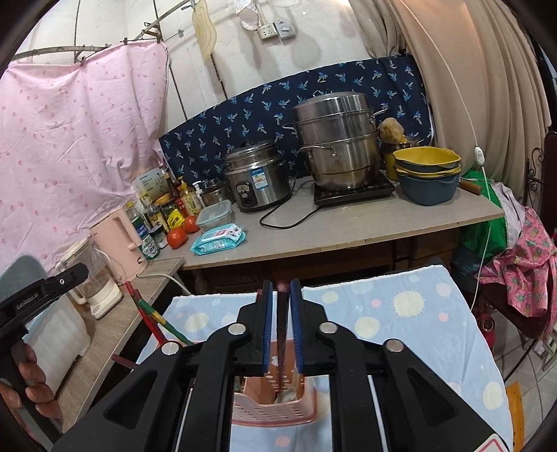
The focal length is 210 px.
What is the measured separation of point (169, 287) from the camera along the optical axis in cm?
62.8

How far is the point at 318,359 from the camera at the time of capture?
64mm

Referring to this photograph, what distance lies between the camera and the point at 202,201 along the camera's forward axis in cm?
106.7

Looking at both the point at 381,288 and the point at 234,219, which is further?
the point at 234,219

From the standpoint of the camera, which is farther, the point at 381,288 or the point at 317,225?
the point at 317,225

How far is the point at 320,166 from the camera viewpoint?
0.689m

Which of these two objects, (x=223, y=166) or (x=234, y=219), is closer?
(x=234, y=219)

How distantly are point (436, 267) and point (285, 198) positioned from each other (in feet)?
2.115

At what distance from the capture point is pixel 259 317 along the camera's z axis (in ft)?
0.284

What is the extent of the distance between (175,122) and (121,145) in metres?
0.407

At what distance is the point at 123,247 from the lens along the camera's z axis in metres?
0.596

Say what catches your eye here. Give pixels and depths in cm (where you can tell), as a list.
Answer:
- dark chopstick (281, 333)
- cloth-covered bench (400, 319): 31.4 cm
- pink holder (274, 410): 17.9 cm

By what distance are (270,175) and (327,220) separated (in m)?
0.310

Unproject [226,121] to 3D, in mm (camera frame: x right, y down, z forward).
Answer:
(-272, -567, 964)

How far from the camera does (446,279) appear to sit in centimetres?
34.2

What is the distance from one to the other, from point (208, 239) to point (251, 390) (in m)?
0.573

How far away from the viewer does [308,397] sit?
187 mm

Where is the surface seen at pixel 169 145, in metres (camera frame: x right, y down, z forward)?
(-0.650, -0.520, 1.079)
